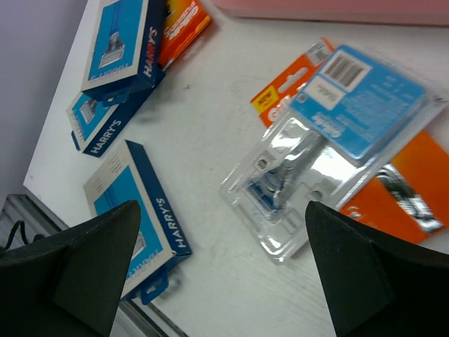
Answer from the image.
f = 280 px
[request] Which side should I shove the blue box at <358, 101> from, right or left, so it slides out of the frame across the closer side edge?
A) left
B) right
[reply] A)
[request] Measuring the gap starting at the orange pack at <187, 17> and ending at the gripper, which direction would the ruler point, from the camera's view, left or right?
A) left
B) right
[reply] B)
